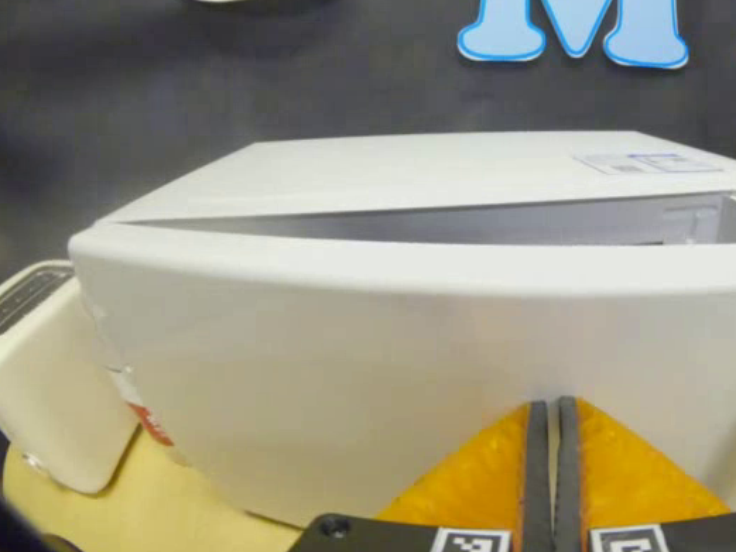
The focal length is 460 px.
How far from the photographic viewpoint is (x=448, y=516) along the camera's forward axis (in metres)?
0.089

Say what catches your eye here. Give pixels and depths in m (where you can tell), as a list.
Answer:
- cream toaster (34, 374)
- plain white door (479, 355): 0.136 m
- white microwave oven (437, 171)

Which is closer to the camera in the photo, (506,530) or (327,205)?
(506,530)

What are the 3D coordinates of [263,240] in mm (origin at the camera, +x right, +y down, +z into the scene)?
(-38, -13, 161)

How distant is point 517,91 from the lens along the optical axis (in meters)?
0.509

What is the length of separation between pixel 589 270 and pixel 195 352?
15.0 centimetres

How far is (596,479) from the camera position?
91mm

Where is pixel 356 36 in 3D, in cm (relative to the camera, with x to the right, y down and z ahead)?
(-3.8, -32.2, 48.7)

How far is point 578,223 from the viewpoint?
192mm

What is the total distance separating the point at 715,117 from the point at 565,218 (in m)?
0.573

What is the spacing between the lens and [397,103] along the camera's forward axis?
20.47 inches

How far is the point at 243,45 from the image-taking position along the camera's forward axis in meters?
0.488

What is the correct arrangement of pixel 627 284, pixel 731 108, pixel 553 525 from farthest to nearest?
1. pixel 731 108
2. pixel 627 284
3. pixel 553 525

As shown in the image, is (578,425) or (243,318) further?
(243,318)

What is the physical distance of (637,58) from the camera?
476 mm

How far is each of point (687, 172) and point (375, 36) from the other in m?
0.429

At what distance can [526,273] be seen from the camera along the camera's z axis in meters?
0.124

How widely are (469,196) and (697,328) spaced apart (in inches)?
4.58
